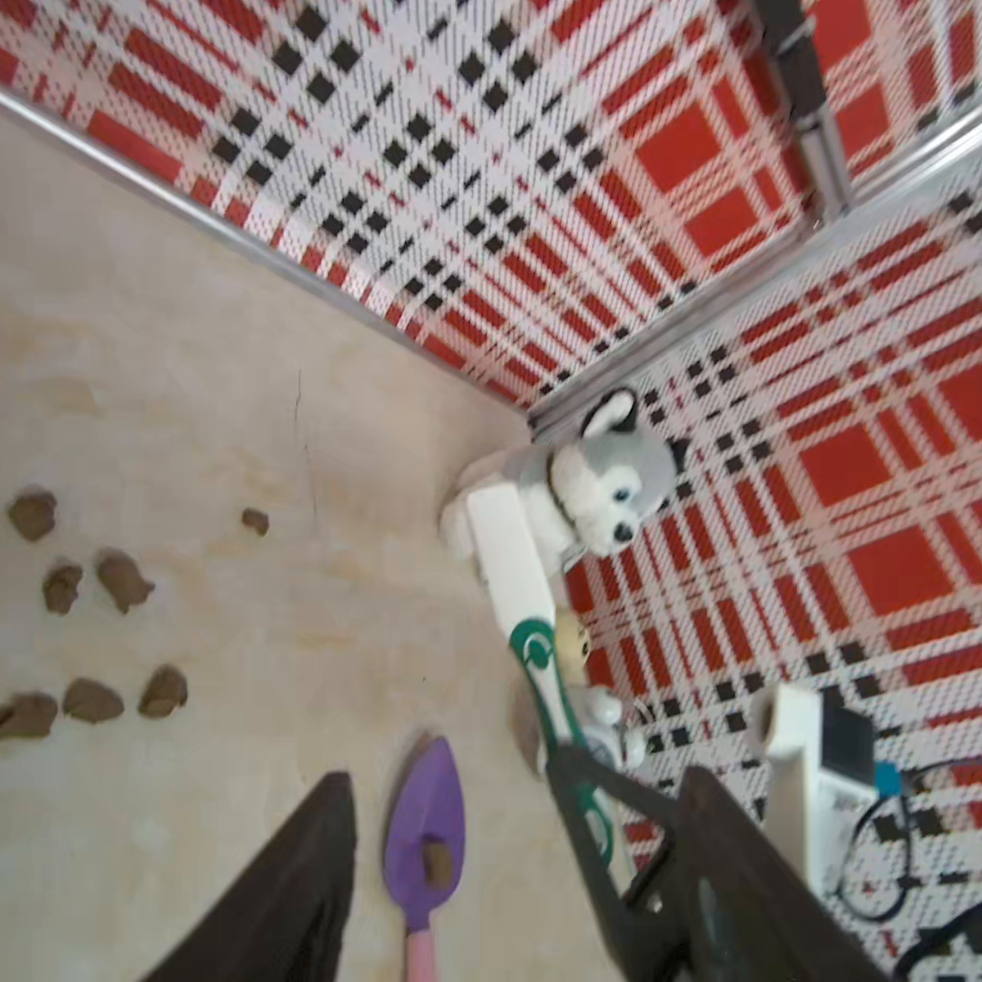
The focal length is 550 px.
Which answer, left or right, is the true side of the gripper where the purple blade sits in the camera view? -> left
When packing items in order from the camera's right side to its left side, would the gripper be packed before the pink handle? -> yes
